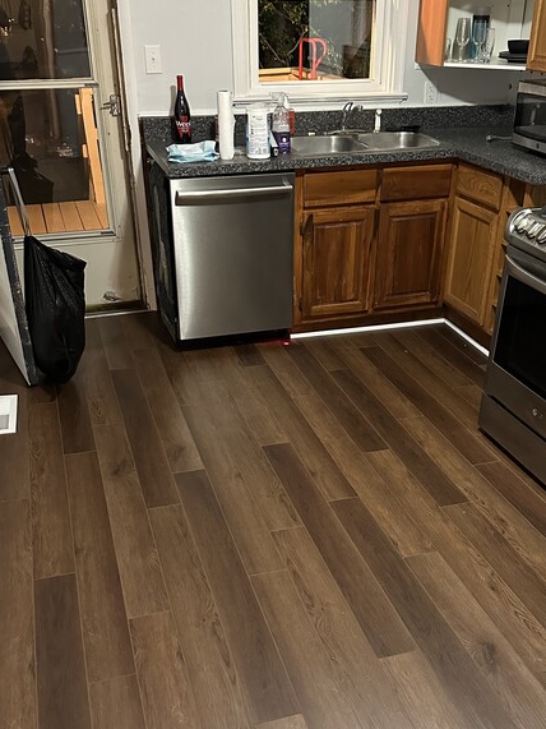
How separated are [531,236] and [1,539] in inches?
80.6

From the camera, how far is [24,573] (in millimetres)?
2381

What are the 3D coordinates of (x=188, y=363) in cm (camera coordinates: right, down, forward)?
(-40, 0, 374)

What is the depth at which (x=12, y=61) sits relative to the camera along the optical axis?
381cm

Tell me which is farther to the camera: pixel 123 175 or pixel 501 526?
pixel 123 175

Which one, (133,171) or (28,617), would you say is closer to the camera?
(28,617)

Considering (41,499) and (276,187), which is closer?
(41,499)

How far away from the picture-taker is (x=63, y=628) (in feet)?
7.11

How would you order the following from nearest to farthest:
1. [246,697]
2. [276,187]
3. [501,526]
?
1. [246,697]
2. [501,526]
3. [276,187]

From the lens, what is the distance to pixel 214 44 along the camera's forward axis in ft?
12.9

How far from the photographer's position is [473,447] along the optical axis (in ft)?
10.1

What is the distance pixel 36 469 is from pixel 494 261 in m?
2.20

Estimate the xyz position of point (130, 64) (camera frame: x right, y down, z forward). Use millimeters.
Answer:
(-663, -1392, 3851)

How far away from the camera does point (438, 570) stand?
2.40 m

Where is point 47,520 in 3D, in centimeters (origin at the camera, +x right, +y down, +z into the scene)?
(-76, 53, 263)

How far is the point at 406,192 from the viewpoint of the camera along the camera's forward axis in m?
3.86

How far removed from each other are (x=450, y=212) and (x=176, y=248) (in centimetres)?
138

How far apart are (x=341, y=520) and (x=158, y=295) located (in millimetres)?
1925

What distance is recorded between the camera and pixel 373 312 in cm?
405

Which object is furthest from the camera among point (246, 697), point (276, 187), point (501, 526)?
point (276, 187)

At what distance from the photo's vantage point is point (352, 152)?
378 cm

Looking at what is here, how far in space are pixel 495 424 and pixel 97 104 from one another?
2468 mm

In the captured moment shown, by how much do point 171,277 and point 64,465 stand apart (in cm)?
116
